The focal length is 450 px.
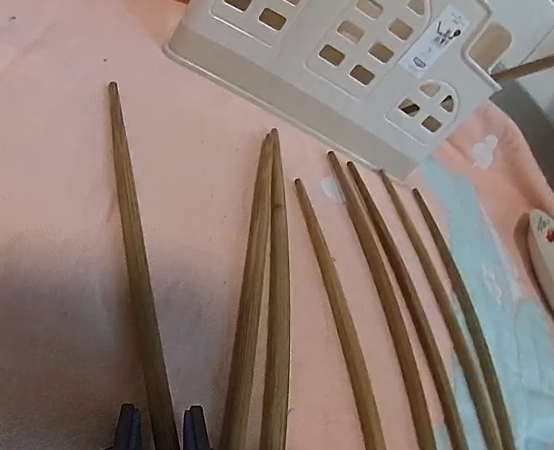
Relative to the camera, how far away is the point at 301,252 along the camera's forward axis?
0.665 ft

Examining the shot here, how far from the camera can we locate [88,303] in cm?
12.7

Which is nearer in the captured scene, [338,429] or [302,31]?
[338,429]

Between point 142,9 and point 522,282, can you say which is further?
point 522,282

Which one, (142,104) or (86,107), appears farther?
(142,104)

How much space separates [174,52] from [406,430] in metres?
0.239

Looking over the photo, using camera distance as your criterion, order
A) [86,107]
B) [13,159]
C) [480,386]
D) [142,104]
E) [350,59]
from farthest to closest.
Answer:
[350,59]
[480,386]
[142,104]
[86,107]
[13,159]

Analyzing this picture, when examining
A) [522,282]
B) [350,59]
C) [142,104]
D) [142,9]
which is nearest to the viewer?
[142,104]

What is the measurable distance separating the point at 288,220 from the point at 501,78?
180 millimetres

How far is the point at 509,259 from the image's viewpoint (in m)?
0.398

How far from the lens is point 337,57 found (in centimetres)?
25.1

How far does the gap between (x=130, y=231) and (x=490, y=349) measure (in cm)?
24.0

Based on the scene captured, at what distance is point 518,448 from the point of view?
0.745ft

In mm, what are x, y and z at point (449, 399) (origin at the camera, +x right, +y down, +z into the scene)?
(92, 82, 202)

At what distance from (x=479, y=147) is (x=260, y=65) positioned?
0.317 meters

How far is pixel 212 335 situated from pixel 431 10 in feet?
0.697

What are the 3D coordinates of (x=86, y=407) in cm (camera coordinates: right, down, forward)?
(-5.1, 5.0, 10.7)

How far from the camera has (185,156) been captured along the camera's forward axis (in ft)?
0.649

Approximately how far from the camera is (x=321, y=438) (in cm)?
14.7

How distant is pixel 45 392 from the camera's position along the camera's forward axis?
0.336 ft

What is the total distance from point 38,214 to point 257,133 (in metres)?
0.140

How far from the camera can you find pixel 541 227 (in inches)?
18.88

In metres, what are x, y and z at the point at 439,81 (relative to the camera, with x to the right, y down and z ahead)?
(0.106, -0.092, 0.258)
